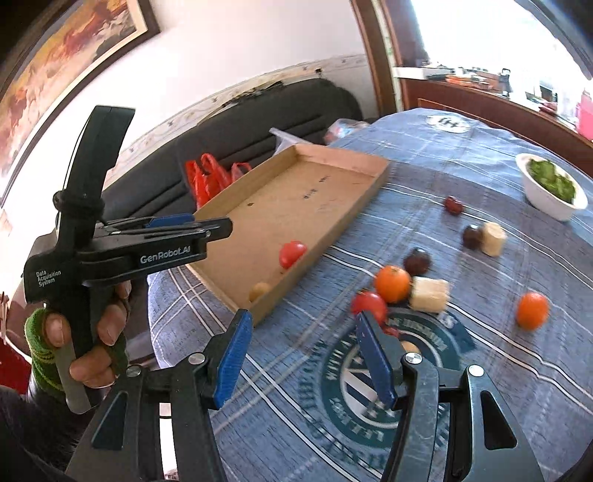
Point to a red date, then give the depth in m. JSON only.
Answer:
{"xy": [454, 205], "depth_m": 0.242}

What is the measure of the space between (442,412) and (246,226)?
0.327 m

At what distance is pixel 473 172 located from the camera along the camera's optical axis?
0.969 feet

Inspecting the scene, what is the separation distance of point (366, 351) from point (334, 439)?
0.339ft

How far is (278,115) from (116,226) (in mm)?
1153

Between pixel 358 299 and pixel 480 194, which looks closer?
pixel 358 299

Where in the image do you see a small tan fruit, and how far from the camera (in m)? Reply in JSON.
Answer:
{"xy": [259, 290], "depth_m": 0.225}

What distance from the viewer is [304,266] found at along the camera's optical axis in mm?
238

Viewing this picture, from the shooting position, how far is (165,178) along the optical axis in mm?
991

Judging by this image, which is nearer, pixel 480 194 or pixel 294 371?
pixel 294 371

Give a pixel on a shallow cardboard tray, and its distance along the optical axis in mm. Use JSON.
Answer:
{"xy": [356, 208], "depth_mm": 273}

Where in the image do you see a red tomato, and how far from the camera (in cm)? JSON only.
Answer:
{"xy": [292, 253], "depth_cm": 23.8}

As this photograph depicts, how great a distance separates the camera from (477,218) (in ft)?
0.763

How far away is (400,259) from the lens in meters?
0.230

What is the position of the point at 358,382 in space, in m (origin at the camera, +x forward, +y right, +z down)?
(0.160, 0.046, 0.103)

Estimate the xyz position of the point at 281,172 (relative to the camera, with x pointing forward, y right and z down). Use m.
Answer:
(0.420, -0.040, -0.158)

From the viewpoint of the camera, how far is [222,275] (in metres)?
0.276

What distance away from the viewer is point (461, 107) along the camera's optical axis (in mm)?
618

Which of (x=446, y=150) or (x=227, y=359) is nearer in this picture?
(x=227, y=359)

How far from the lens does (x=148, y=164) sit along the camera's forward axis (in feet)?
3.167

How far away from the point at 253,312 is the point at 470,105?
101.7 cm
